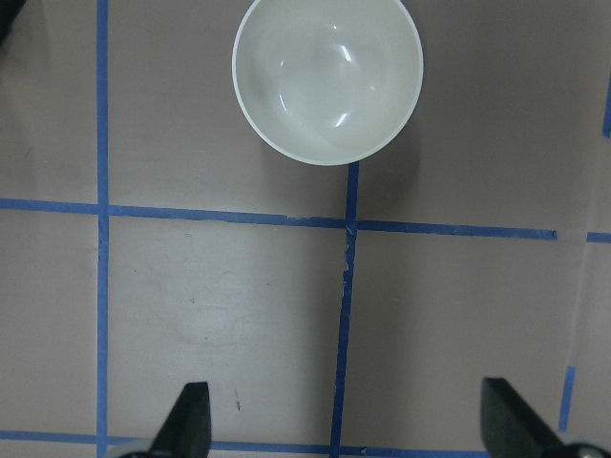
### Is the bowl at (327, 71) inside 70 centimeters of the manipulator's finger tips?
Yes.

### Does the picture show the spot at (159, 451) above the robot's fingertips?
No.

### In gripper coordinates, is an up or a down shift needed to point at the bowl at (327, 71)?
Up.

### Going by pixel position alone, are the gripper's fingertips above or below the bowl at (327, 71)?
Below.

